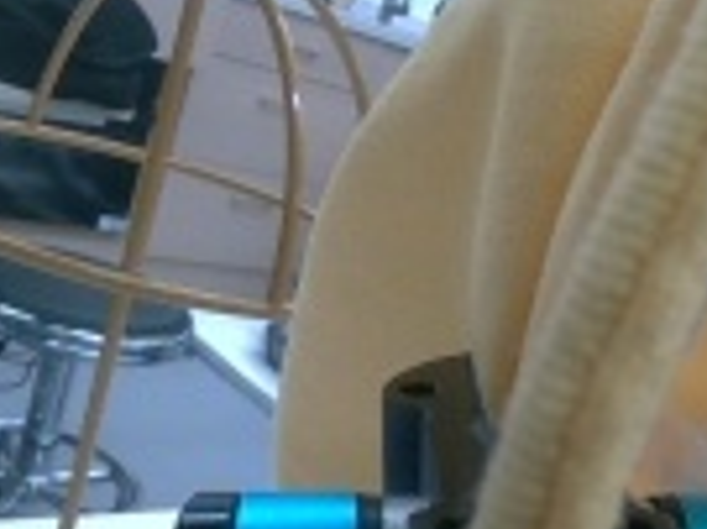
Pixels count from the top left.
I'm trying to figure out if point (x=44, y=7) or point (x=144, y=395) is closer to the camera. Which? point (x=44, y=7)
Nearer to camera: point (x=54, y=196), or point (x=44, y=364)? point (x=44, y=364)
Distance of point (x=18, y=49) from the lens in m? 1.64 metres
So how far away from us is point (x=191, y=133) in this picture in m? 2.99 metres
